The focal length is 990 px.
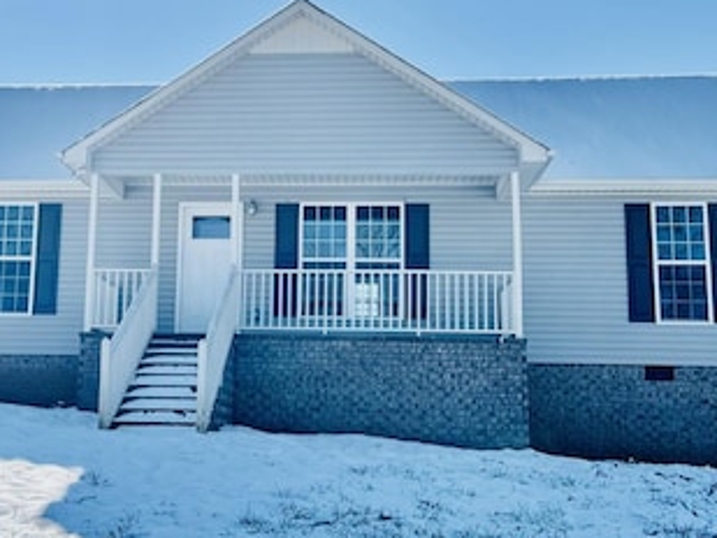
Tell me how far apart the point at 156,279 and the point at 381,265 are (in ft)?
11.5

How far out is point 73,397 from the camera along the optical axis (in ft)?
49.8

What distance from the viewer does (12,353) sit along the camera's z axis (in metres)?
15.2

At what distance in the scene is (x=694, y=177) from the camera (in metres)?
15.5

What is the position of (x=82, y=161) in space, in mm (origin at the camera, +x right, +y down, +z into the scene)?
(-4053, -1581, 14106)

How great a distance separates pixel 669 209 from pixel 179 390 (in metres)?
8.02

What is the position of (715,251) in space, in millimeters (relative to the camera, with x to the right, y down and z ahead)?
(5300, -283, 15648)

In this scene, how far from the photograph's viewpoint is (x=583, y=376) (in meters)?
15.5

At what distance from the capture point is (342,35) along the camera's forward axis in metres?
14.8

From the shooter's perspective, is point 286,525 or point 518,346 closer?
point 286,525

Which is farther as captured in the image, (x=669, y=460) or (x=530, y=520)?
(x=669, y=460)

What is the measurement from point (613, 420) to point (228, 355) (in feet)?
19.4

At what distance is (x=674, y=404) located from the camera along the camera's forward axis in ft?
50.4

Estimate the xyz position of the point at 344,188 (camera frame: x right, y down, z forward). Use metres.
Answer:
(-0.24, -1.26, 15.55)

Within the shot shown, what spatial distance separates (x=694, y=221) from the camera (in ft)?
51.8

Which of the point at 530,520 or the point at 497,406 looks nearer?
the point at 530,520

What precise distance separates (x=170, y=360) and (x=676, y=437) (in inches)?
294

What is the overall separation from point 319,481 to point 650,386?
280 inches

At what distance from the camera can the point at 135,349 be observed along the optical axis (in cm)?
1344

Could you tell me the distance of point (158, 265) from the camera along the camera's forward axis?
14973 mm

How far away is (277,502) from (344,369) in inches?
187
